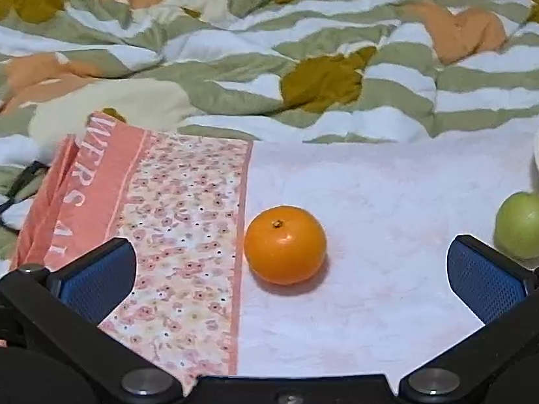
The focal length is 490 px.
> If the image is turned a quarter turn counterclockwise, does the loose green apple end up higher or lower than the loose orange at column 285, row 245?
Higher.
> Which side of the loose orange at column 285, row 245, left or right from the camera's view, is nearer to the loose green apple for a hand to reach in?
Right.
